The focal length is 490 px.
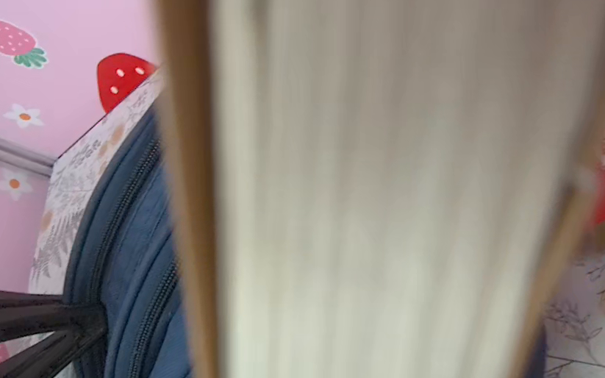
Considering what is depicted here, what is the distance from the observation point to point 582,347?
281 millimetres

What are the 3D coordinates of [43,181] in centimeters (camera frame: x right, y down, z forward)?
(-51.3, -2.0, 101.6)

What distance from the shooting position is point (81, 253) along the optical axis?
0.841 ft

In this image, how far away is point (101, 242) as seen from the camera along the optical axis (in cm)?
25.3

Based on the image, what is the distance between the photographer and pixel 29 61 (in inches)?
32.15

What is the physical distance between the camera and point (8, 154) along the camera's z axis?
97.0 cm

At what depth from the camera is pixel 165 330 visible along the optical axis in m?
0.24

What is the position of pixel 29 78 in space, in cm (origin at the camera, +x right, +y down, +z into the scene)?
(-45.8, -17.9, 84.5)

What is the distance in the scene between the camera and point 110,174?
25.0 centimetres

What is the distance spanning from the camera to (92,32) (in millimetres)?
778

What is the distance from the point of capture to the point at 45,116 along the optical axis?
0.92 m
